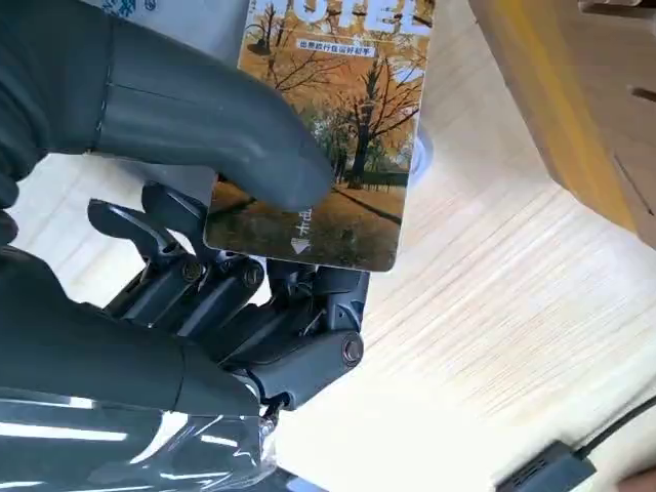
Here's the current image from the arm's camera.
How much distance separates the camera from the can at (513, 189)? Answer: I don't see the can anywhere in the frame.
Depth to the card at (340, 133), please. Answer: Estimated at 11.9cm.
Estimate the real-world distance between the point at (484, 210) and the point at (649, 428). Answer: Best guess: 30.3cm.
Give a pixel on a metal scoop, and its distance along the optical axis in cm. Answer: The camera can't see the metal scoop from here.
How far away from the viewer does the point at (381, 261) sit? Answer: Somewhere near 11.9cm.
